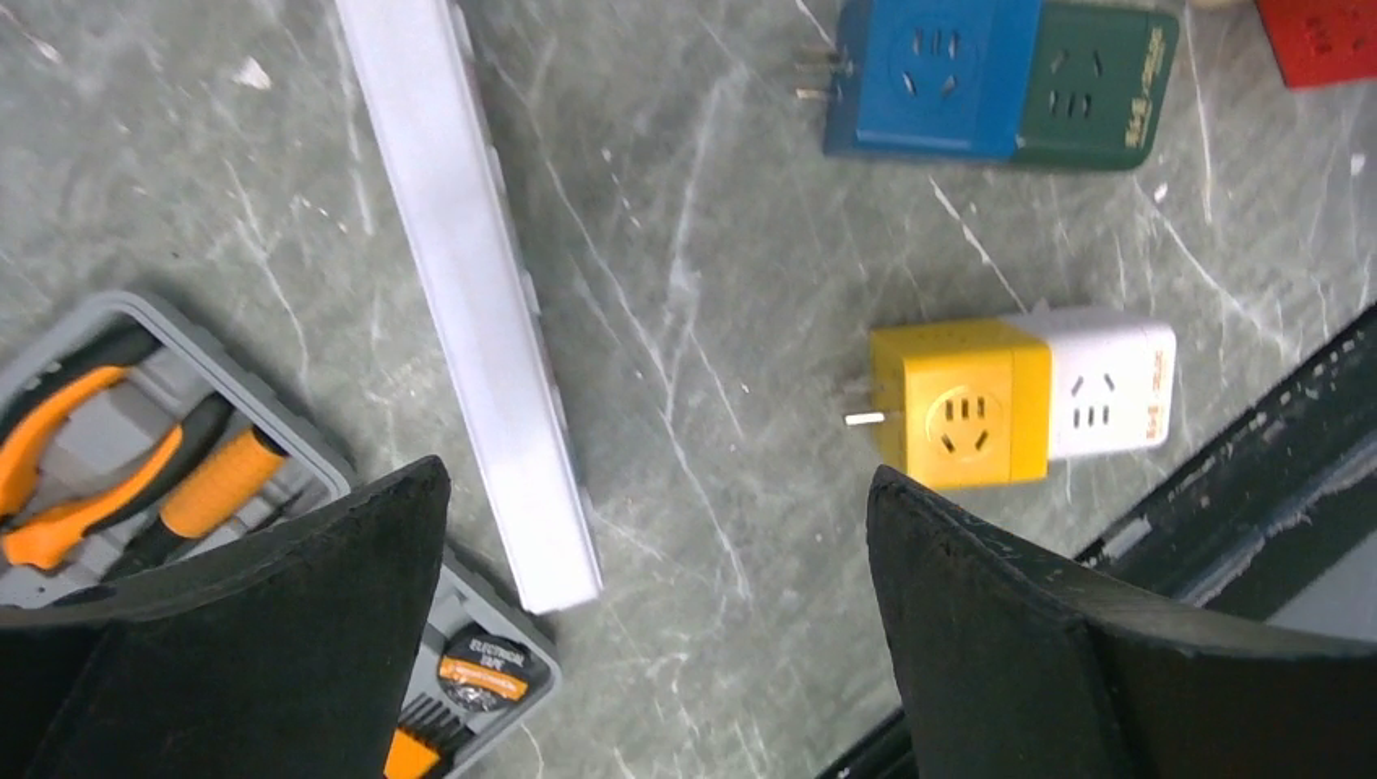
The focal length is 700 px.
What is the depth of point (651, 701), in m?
0.37
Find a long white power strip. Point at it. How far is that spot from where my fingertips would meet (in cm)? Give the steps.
Where the fingertips would meet: pixel (657, 476), depth ≈ 14.9 cm
Long white power strip: pixel (408, 33), depth ≈ 20.1 cm
Forward = object depth − fingertip depth = 20.1 − 14.9 = 5.2 cm
Right of the fingertips ≈ -7.4 cm
Down from the fingertips ≈ -12.2 cm
Distance = √(forward² + right² + down²) = √(5.2² + (-7.4)² + (-12.2)²) = 15.2 cm
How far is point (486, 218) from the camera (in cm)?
21.7
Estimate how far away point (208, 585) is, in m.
0.08
